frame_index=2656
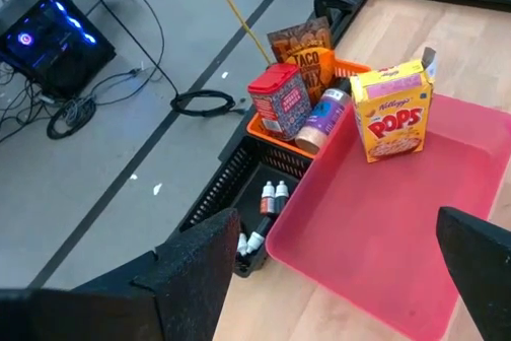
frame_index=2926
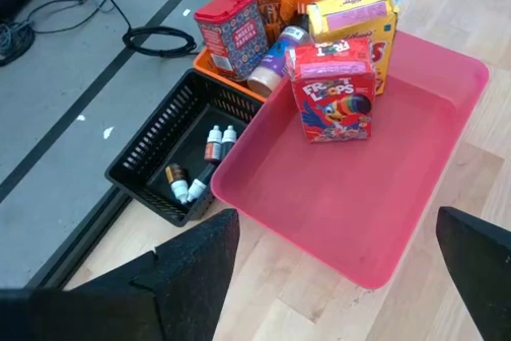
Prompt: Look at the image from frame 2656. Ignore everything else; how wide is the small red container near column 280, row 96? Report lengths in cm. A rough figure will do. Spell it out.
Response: Seven centimetres

